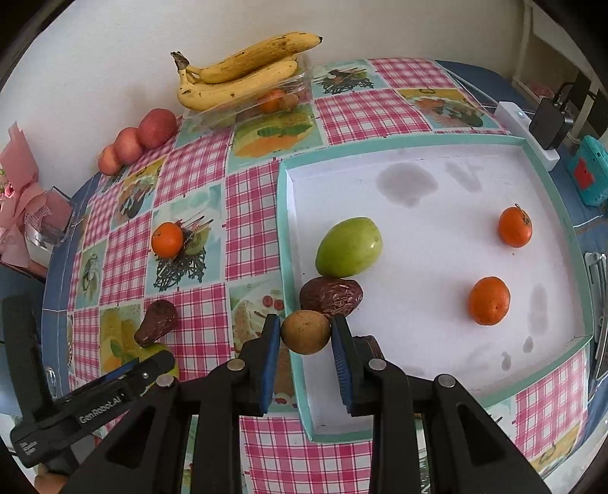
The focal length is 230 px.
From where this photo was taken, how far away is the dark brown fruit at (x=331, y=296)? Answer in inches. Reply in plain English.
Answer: The range from the camera to the dark brown fruit at (x=331, y=296) is 5.9in.
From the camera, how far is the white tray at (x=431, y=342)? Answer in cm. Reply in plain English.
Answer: Along the camera's viewing axis, the white tray at (x=431, y=342) is 14.9cm out.
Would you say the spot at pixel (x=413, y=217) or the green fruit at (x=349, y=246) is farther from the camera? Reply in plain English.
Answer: Of the spot at pixel (x=413, y=217) and the green fruit at (x=349, y=246), the more remote from the camera is the spot at pixel (x=413, y=217).
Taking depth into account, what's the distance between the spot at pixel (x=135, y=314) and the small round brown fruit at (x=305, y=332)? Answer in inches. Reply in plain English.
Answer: The 3D distance between the spot at pixel (x=135, y=314) and the small round brown fruit at (x=305, y=332) comes to 9.3in.
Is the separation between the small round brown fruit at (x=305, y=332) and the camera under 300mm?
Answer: Yes.
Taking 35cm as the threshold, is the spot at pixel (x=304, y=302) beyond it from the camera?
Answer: No.
